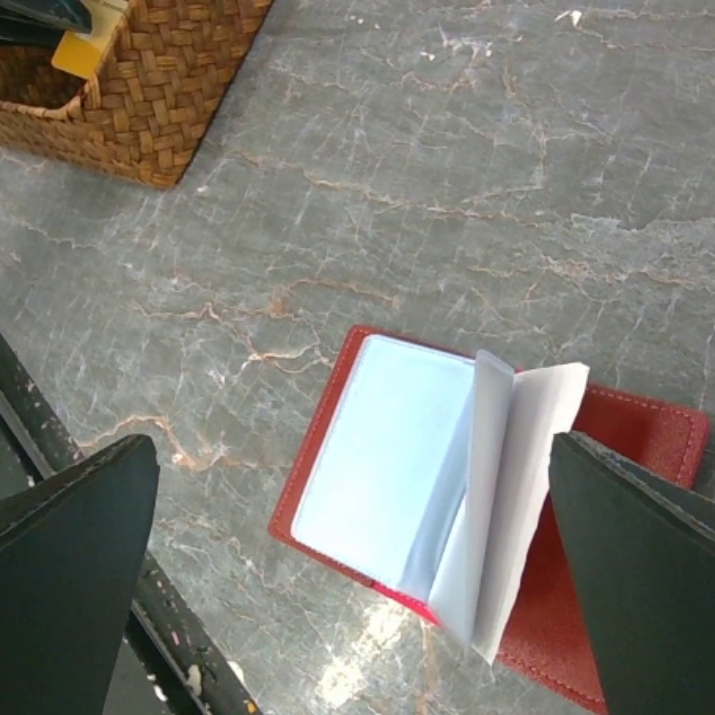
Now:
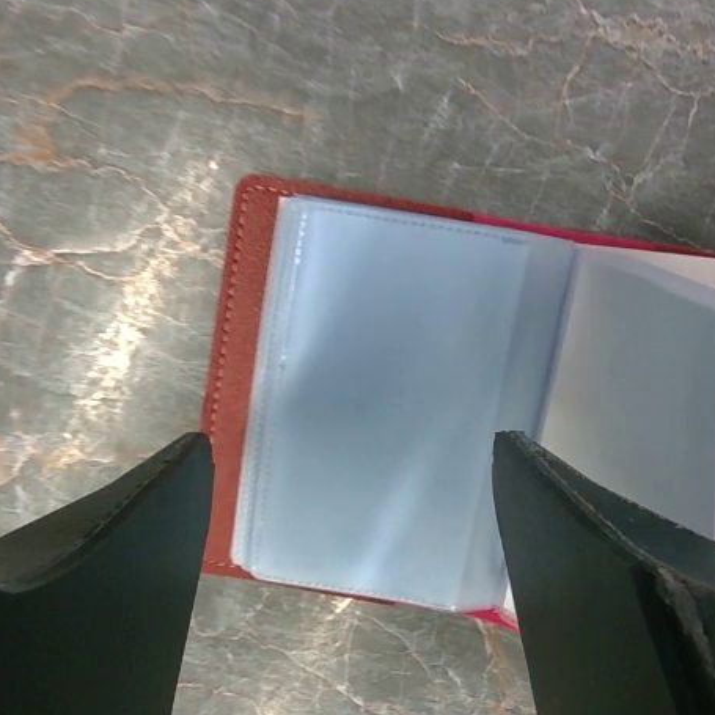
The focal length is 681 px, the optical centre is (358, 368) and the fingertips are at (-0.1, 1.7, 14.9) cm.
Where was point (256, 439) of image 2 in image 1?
[318, 462]
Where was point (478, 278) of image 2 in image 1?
[448, 383]
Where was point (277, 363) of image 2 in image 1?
[339, 420]
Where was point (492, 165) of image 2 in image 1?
[481, 332]
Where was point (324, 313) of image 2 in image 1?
[366, 394]
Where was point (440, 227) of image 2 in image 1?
[433, 353]
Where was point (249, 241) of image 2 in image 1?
[347, 356]
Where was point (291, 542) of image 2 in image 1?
[321, 528]
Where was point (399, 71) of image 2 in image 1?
[443, 282]
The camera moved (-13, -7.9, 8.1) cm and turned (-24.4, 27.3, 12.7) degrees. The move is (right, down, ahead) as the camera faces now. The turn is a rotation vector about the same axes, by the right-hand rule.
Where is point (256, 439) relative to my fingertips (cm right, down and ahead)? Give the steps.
In image 1: (318, 462)
Lens distortion: small
Without the rotation = (318, 462) rotated by (24.4, -27.3, -12.7) degrees = (-65, 204)
Disparity in x = -65 - 256 = -321 px
Pixels from centre = -65 - 358 = -423 px
Depth = (focal length * move right - pixels from centre * move ahead) / disparity = (681 * (-13) - (-423) * 8.1) / (-321) = (-8853 - (-3426.3)) / (-321) = -5426.7 / (-321) = 16.9 cm
Right of the camera = (x - centre x) * depth / focal length = (256 - 358) * 16.9 / 681 = -2.5 cm
Down from the camera = (y - centre y) * depth / focal length = (439 - 368) * 16.9 / 681 = 1.8 cm
Offset = (right, down, depth) - fingertips = (-2.5, 1.8, 16.9) - (-0.1, 1.7, 14.9) = (-2.4, 0.1, 2.0) cm
If I closed now, would that point be between the fingertips? maybe
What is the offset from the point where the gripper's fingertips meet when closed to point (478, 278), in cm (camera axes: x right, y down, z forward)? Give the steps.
In image 1: (448, 383)
Lens distortion: small
Without the rotation = (448, 383) rotated by (24.4, -27.3, -12.7) degrees = (67, 82)
Disparity in x = 67 - 478 = -411 px
Pixels from centre = 67 - 358 = -291 px
Depth = (focal length * move right - pixels from centre * move ahead) / disparity = (681 * (-13) - (-291) * 8.1) / (-411) = (-8853 - (-2357.1)) / (-411) = -6495.9 / (-411) = 15.8 cm
Right of the camera = (x - centre x) * depth / focal length = (478 - 358) * 15.8 / 681 = 2.8 cm
Down from the camera = (y - centre y) * depth / focal length = (278 - 368) * 15.8 / 681 = -2.1 cm
Offset = (right, down, depth) - fingertips = (2.8, -2.1, 15.8) - (-0.1, 1.7, 14.9) = (2.9, -3.8, 0.9) cm
If I closed now, would that point be between the fingertips? no
